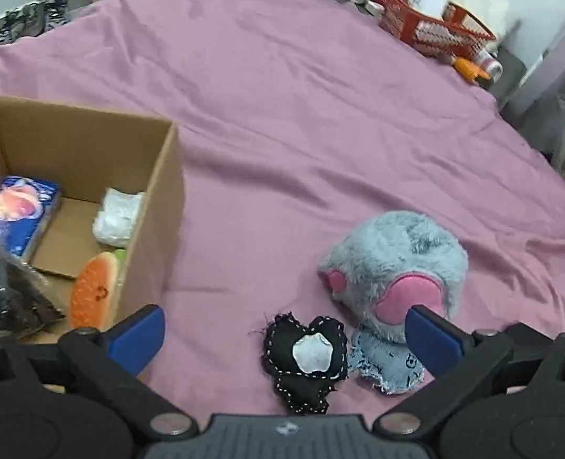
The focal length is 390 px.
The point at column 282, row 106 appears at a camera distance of 0.371 m.
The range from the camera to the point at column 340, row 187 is 0.315 m.
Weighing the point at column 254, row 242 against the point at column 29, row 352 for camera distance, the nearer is the point at column 29, row 352.
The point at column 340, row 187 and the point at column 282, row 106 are 0.113 m apart.
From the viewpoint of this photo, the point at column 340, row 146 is 0.357 m away.
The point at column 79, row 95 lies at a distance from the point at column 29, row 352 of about 0.308 m.
